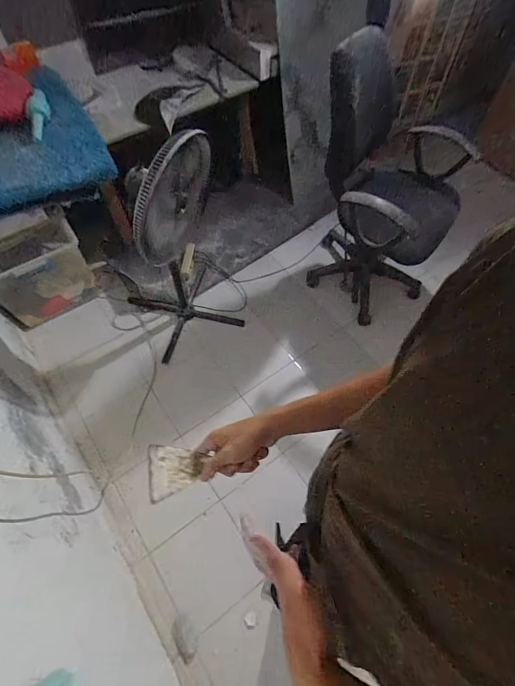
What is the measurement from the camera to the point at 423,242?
52.89 inches

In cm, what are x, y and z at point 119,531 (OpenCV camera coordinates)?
(-47.1, 64.6, 123.0)

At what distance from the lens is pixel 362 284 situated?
1.744 metres

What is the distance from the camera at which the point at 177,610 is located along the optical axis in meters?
1.181

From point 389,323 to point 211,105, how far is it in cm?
134.1

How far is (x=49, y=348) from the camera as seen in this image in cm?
163.9

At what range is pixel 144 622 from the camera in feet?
3.579

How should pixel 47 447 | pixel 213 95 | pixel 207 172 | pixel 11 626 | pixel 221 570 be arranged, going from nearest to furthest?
pixel 11 626
pixel 47 447
pixel 221 570
pixel 207 172
pixel 213 95

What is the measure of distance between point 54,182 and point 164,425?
42.49 inches

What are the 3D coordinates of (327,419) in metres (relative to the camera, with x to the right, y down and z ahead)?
(0.102, 0.111, 0.520)

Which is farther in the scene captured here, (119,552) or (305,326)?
(305,326)

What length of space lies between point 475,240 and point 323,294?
2.518 feet

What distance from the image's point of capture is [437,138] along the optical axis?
141.8 cm

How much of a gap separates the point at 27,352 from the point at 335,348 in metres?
1.390

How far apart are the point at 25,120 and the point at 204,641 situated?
203.8cm

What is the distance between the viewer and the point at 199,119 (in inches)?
69.07

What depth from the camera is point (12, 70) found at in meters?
1.448

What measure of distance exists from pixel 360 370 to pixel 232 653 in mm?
1179

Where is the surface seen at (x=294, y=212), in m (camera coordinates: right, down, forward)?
(0.210, -0.737, 2.038)

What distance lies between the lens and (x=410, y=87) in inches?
49.14

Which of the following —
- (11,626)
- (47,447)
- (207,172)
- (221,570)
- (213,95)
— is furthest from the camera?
(213,95)

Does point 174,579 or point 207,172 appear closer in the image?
point 174,579
